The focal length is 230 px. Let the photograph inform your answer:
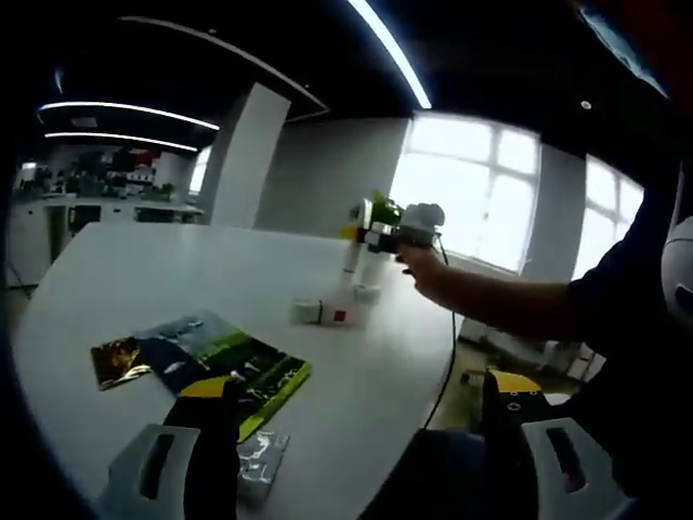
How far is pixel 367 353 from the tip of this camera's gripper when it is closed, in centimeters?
15.7

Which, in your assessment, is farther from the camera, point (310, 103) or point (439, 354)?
point (310, 103)

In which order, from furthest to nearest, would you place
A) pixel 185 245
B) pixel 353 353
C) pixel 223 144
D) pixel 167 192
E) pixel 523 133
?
pixel 167 192
pixel 223 144
pixel 523 133
pixel 185 245
pixel 353 353

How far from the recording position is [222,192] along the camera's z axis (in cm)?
241.9

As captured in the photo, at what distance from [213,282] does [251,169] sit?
293.2 centimetres

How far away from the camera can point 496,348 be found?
1.289 m

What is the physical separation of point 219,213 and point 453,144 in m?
3.032

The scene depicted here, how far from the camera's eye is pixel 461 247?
2347 millimetres

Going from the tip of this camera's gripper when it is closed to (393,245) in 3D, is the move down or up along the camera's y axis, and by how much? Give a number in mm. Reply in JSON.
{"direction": "up", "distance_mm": 100}

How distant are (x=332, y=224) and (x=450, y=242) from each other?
5.155ft

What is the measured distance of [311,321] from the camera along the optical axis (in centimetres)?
31.3

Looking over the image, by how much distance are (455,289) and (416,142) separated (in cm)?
282.7

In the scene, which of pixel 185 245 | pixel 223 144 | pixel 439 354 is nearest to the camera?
pixel 439 354

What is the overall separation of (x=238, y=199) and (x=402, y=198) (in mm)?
2117

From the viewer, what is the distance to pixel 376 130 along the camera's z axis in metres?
2.744

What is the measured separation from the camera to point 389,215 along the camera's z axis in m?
1.186

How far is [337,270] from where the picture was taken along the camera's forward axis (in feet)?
2.347

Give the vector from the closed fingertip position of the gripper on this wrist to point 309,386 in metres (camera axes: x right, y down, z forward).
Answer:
(-0.041, 0.053, 0.063)

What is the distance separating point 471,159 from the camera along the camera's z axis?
221.3cm

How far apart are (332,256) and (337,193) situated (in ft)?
7.637

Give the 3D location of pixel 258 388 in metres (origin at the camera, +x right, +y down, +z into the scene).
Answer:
(-0.081, 0.096, 0.160)

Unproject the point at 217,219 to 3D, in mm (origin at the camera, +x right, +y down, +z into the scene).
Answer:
(-1776, -674, 2480)

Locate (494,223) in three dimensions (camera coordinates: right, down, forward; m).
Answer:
(1.508, -0.534, 2.158)

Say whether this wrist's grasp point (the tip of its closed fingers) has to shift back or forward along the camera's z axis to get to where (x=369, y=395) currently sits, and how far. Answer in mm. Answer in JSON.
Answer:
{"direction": "forward", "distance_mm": 70}

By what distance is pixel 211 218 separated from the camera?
2.415 metres

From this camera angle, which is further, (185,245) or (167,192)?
(167,192)

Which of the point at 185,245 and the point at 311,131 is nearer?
the point at 185,245
